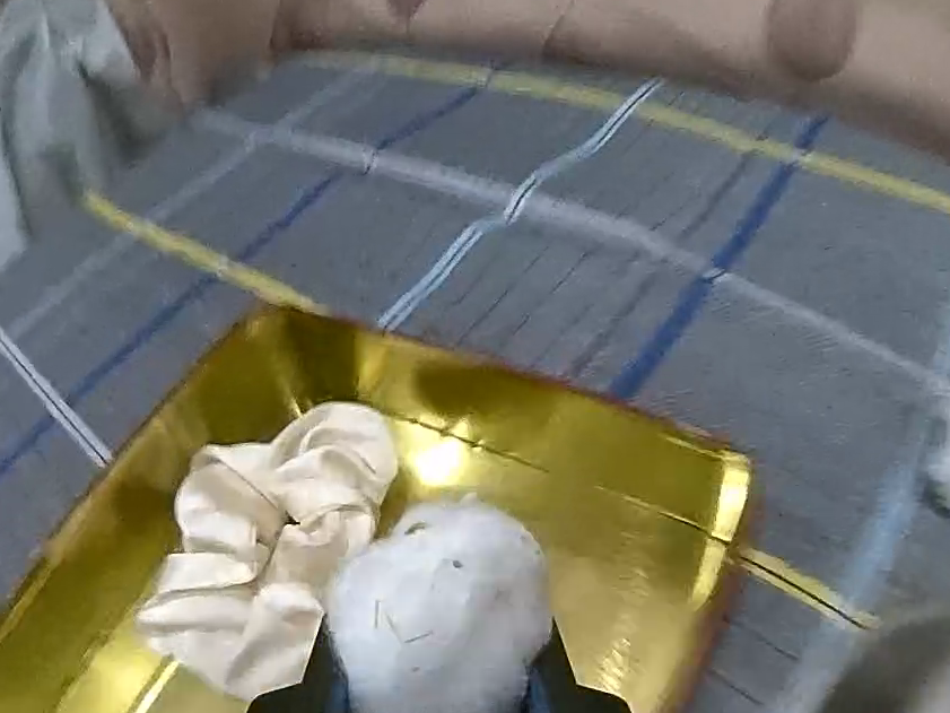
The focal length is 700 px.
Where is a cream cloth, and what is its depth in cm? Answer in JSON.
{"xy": [272, 547], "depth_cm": 19.6}
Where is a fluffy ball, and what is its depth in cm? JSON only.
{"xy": [437, 642], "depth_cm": 10.3}
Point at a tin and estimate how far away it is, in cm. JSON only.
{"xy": [667, 480], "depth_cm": 19.0}
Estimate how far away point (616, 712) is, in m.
0.092
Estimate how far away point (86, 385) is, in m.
0.305
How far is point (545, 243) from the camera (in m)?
0.301
